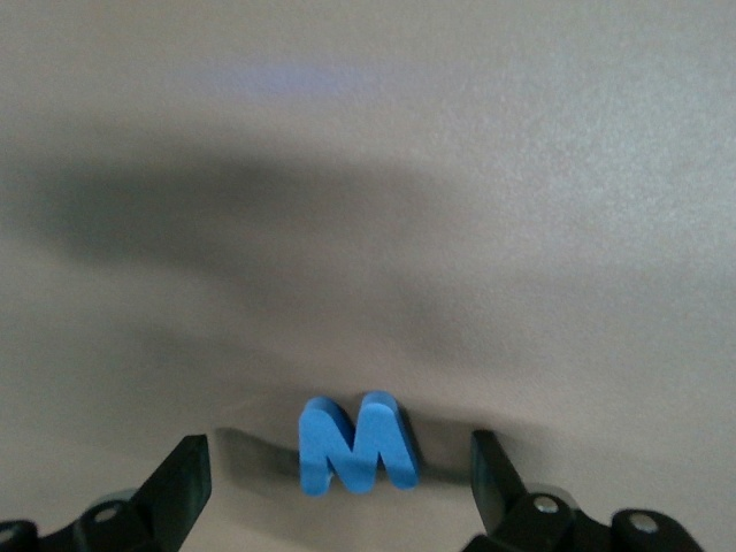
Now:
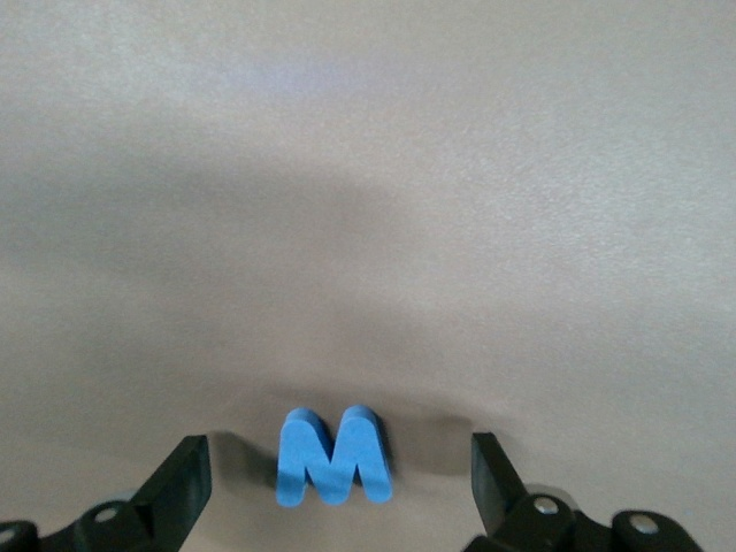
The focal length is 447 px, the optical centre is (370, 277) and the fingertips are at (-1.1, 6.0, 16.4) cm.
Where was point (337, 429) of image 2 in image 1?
[357, 416]
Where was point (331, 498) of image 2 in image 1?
[357, 487]
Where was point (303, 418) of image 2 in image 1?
[320, 407]
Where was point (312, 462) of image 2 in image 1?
[333, 452]
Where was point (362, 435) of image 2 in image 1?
[382, 422]
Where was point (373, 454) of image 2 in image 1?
[395, 442]
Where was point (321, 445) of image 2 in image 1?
[341, 434]
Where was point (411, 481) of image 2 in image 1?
[438, 467]
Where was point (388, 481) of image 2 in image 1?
[413, 468]
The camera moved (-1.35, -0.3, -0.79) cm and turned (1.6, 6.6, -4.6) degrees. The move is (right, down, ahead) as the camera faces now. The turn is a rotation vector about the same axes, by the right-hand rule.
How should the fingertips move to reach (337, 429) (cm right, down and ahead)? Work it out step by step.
Same point in image 1: (357, 416)
Lens distortion: small
Corrected for the turn = (357, 416) rotated by (-1.6, -6.6, 4.6) degrees = (293, 428)
Disparity in x = 293 − 337 = -44 px
Pixels from centre = 293 − 370 = -77 px
Depth = (focal length × move right − pixels from centre × move ahead) / disparity = (447 × (-1.35) − (-77) × (-0.79)) / (-44) = (-603.45 − 60.83) / (-44) = -664.28 / (-44) = 15.1 cm
Right of the camera = (x − centre x) × depth / focal length = (337 − 370) × 15.1 / 447 = -1.1 cm
Down from the camera = (y − centre y) × depth / focal length = (429 − 277) × 15.1 / 447 = 5.1 cm
From the fingertips = (right, down, depth) − fingertips = (-1.1, 5.1, 15.1) − (-1.1, 6.0, 16.4) = (0.0, -0.9, -1.3) cm
Between the fingers? yes
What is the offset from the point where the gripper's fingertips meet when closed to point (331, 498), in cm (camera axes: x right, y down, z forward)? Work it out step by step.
Same point in image 1: (357, 487)
Lens distortion: small
Corrected for the turn = (357, 487) rotated by (-1.6, -6.6, 4.6) degrees = (287, 501)
Disparity in x = 287 − 331 = -44 px
Pixels from centre = 287 − 370 = -83 px
Depth = (focal length × move right − pixels from centre × move ahead) / disparity = (447 × (-1.35) − (-83) × (-0.79)) / (-44) = (-603.45 − 65.57) / (-44) = -669.02 / (-44) = 15.2 cm
Right of the camera = (x − centre x) × depth / focal length = (331 − 370) × 15.2 / 447 = -1.3 cm
Down from the camera = (y − centre y) × depth / focal length = (498 − 277) × 15.2 / 447 = 7.5 cm
From the fingertips = (right, down, depth) − fingertips = (-1.3, 7.5, 15.2) − (-1.1, 6.0, 16.4) = (-0.2, 1.5, -1.2) cm
Between the fingers? maybe
